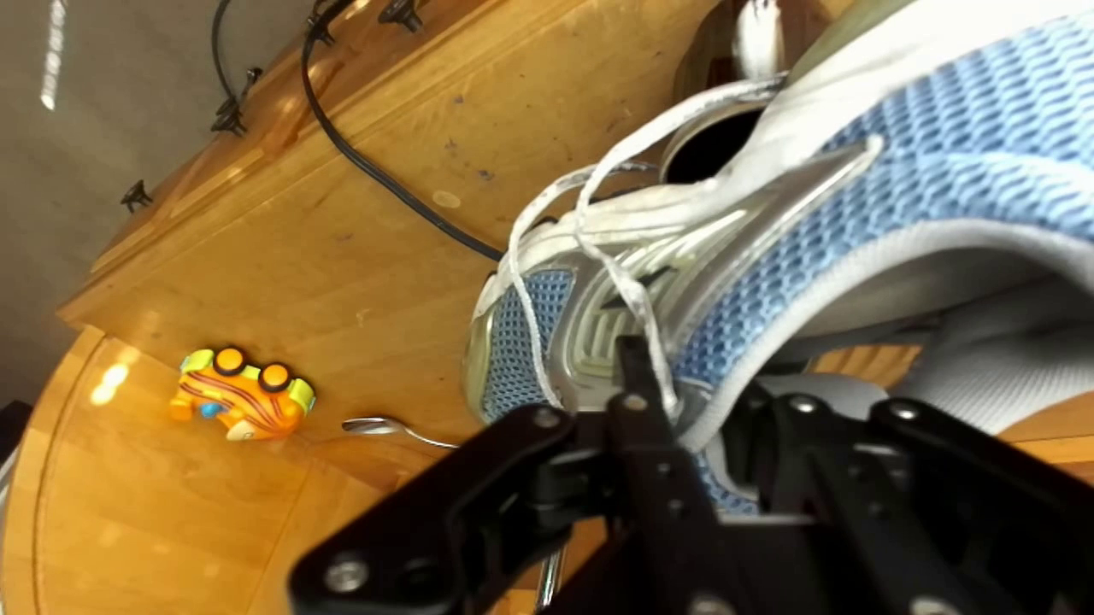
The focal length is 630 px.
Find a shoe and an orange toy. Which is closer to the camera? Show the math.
Shoe: at (956, 129), depth ≈ 12.9 cm
Orange toy: at (243, 394), depth ≈ 59.4 cm
Depths: 12.9 < 59.4
Closer: shoe
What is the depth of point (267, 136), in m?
0.454
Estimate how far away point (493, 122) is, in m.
0.327
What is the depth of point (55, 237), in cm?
192.1
